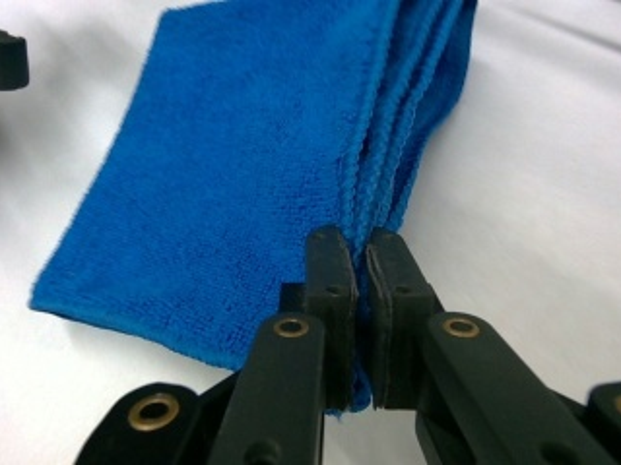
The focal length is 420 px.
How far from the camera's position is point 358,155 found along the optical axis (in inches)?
4.92

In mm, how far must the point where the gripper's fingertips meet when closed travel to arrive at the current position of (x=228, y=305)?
43

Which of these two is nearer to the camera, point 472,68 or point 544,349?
point 544,349

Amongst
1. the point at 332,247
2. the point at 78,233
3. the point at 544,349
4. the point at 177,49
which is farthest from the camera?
the point at 177,49

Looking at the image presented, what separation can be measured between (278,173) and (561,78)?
109 millimetres

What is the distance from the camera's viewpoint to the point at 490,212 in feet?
0.460

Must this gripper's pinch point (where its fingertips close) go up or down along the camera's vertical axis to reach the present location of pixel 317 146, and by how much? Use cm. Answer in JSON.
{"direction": "up", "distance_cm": 3.6}

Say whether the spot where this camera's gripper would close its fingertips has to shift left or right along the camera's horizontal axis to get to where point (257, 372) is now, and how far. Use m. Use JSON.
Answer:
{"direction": "left", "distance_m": 0.017}

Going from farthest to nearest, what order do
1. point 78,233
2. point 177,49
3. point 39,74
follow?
point 39,74
point 177,49
point 78,233

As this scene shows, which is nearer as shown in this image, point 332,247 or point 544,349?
point 332,247

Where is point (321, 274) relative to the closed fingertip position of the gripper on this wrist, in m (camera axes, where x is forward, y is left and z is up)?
(-0.031, 0.008, -0.002)

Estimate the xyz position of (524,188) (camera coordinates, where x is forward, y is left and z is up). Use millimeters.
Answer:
(140, -72, 15)

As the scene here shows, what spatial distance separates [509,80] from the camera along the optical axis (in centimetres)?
15.9

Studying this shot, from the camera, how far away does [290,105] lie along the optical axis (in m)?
0.166

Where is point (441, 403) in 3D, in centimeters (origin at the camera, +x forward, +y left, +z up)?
(6.6, -2.1, -2.7)

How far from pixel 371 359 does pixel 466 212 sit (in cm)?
8.1

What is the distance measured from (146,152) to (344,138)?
9.6 cm

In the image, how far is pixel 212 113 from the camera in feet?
0.598

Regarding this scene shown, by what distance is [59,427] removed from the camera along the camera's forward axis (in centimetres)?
15.8

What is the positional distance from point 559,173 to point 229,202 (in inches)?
4.55

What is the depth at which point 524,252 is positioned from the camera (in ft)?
0.431

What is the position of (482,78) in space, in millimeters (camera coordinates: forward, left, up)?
(163, -67, 60)

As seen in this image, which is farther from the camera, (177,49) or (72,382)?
(177,49)

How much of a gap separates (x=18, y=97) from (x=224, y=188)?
7.55 inches

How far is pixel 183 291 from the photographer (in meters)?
0.143

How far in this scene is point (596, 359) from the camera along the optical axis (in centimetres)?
11.4

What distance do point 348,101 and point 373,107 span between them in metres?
0.015
